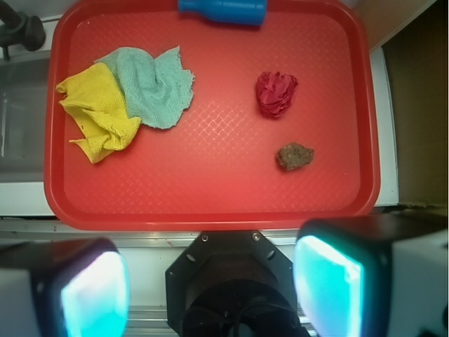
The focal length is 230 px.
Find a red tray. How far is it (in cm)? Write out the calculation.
Pixel: (210, 189)
Edge pixels: (46, 115), (374, 115)
Span in pixels = 374 - 46 = 328 px
Real span: about 40.9 cm
Depth = focal length * real span / span in pixels = 230 * 40.9 / 328 = 28.7 cm
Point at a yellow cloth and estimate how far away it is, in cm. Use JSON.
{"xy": [99, 110], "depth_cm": 25.3}
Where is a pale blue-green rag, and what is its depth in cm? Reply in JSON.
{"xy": [152, 83], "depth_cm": 27.0}
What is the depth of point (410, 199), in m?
0.287
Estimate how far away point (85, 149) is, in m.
0.275
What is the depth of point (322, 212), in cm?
28.6
